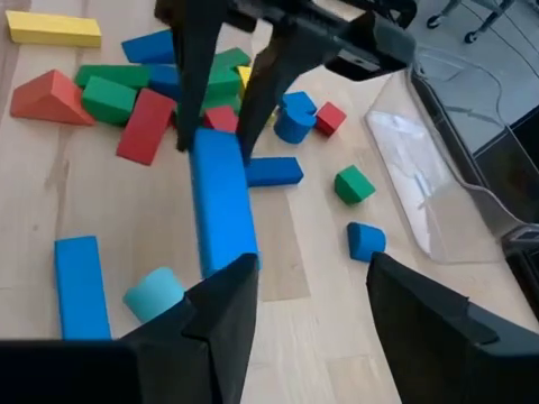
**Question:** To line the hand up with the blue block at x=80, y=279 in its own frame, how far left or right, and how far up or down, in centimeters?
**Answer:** 14 cm to the left / 7 cm down

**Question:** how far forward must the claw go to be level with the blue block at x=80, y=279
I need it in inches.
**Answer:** 4 in

